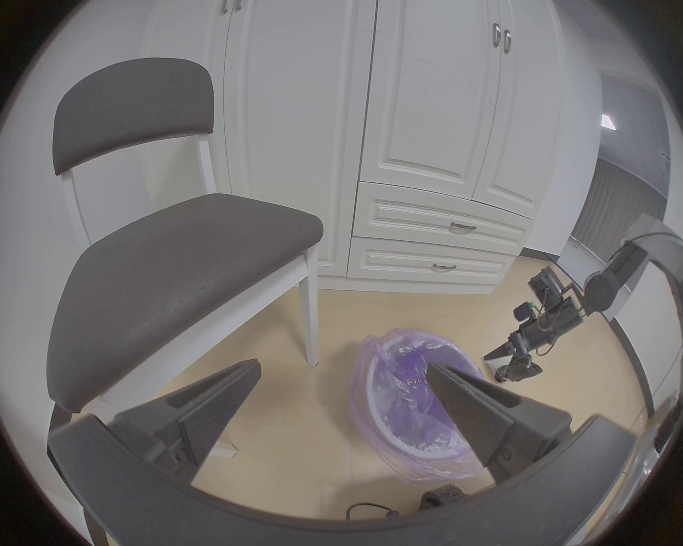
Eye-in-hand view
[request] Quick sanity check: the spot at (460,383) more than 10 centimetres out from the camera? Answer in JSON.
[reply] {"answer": false}
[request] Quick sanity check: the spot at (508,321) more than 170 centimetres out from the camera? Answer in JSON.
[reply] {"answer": false}
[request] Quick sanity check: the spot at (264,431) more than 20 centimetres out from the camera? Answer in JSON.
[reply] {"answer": true}
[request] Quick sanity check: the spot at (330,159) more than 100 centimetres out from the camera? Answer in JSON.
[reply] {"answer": false}
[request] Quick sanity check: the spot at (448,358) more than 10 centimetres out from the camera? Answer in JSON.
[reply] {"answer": true}
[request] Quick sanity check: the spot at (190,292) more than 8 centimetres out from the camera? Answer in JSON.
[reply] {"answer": true}
